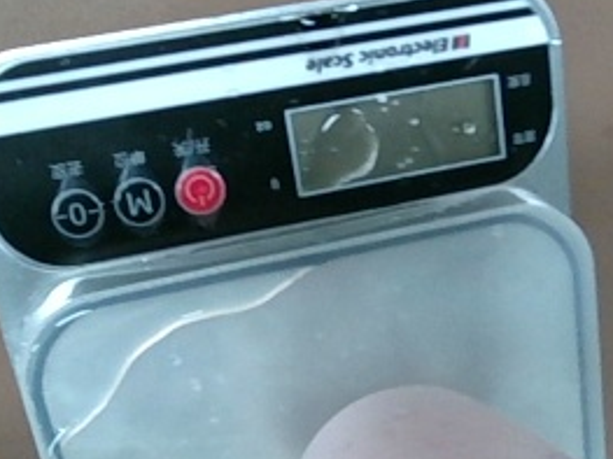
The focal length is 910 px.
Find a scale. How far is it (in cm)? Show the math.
Position in the image: (257, 220)
Endpoints: (20, 385), (572, 221)
Span in the image = sqrt((572 - 20)^2 + (385 - 221)^2) = 576 px
Actual span ≈ 14.2 cm
Distance from the camera = focal length * actual span / span in the image = 910 * 14.2 / 576 = 22.4 cm
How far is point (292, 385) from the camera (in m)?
0.224
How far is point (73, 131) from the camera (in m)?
0.206
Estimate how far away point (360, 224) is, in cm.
22.6
